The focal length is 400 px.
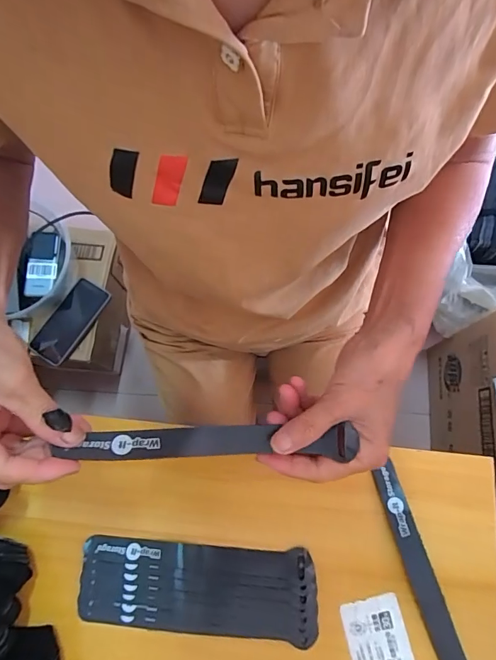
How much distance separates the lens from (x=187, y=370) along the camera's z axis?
48.1cm

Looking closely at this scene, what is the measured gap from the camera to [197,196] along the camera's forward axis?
0.246 metres

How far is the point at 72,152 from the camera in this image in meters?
0.234

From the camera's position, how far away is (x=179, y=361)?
486mm

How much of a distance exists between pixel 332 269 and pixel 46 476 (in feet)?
0.949

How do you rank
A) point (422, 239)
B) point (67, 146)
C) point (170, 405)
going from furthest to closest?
point (170, 405) → point (422, 239) → point (67, 146)

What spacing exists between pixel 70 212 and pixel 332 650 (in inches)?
27.29

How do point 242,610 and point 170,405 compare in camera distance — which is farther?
point 170,405

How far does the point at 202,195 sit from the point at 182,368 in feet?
0.904

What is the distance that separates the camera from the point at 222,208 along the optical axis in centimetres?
25.2

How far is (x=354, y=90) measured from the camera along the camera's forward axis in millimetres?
188

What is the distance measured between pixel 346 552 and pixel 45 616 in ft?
0.870

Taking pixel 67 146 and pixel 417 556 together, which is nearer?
pixel 67 146

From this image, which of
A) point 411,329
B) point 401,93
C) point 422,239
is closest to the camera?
point 401,93

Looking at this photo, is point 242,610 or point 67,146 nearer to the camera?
point 67,146

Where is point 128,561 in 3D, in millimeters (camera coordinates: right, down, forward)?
(-104, 201, 345)

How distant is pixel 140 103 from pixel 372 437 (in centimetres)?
23.3

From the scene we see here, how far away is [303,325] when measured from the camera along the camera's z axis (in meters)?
0.420

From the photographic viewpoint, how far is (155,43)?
0.169 meters

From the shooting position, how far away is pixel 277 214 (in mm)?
254

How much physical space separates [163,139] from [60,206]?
0.532m

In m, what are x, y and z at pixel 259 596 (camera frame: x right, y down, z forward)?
(0.009, 0.228, 0.339)

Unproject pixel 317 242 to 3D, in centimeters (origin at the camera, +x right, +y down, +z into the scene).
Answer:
(5.0, -6.3, 28.6)
